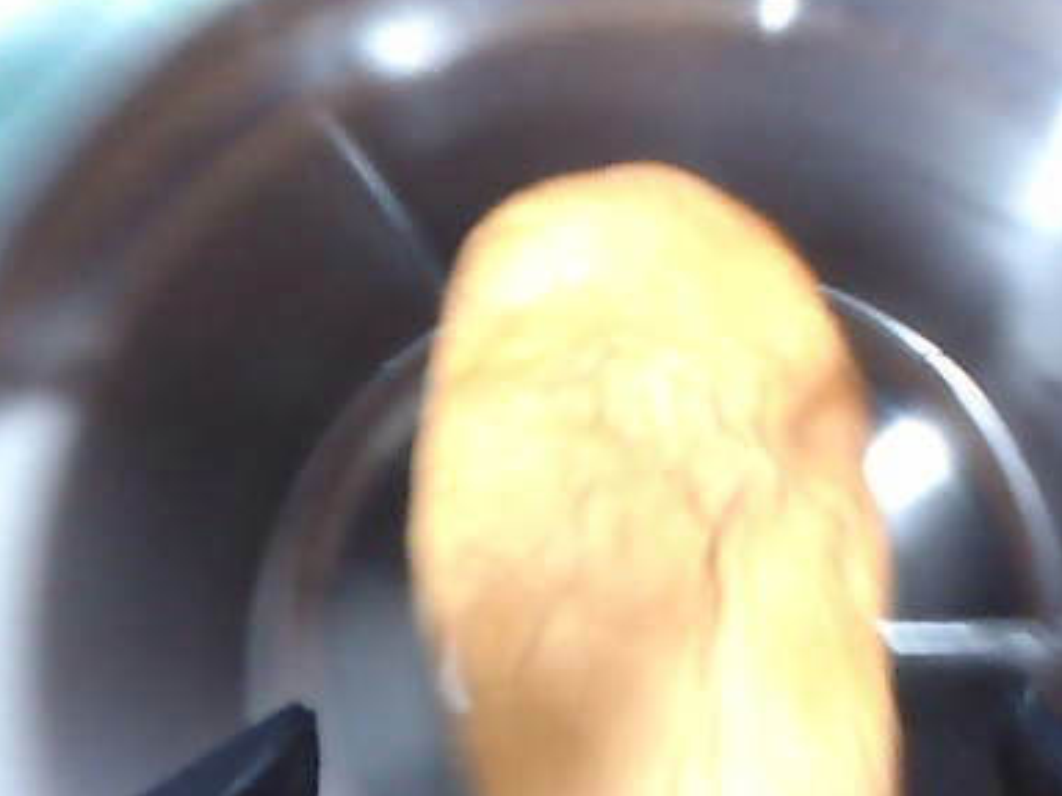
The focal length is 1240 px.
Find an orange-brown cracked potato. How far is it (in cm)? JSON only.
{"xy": [659, 587], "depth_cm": 12.6}
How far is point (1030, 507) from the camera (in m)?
0.21
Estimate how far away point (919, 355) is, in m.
0.22
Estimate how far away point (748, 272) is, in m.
0.14
